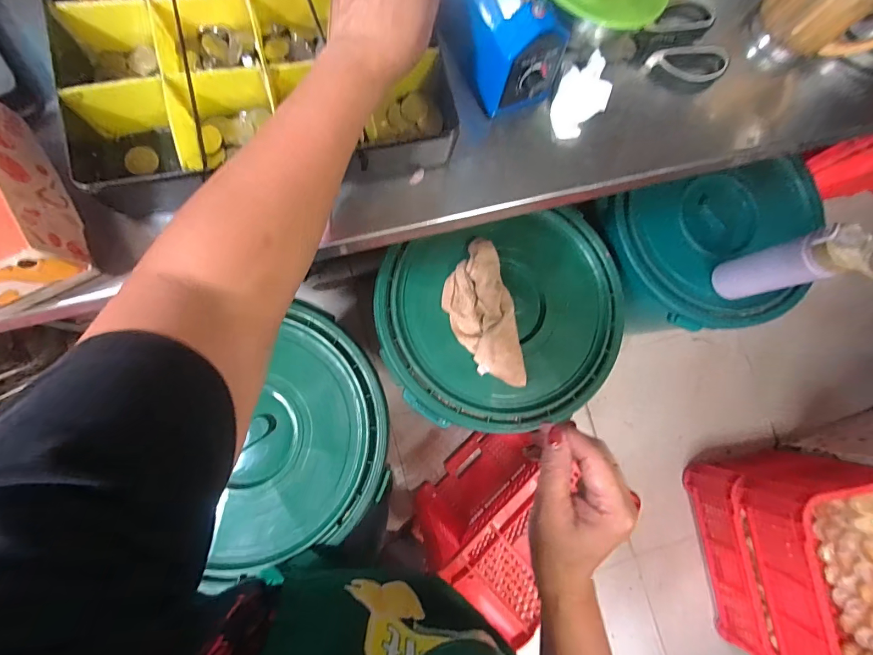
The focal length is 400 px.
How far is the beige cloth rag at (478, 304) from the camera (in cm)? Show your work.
Edges: (472, 241), (519, 387)
True size: about 26.2 cm
Apparent size = sqrt((519 - 472)^2 + (387 - 241)^2) = 153 px
Distance from the camera = focal length * true size / apparent size = 400 * 26.2 / 153 = 68.5 cm
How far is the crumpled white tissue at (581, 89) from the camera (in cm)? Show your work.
Edges: (606, 65), (550, 122)
True size: about 8.1 cm
Apparent size = sqrt((606 - 550)^2 + (122 - 65)^2) = 80 px
Distance from the camera = focal length * true size / apparent size = 400 * 8.1 / 80 = 40.5 cm
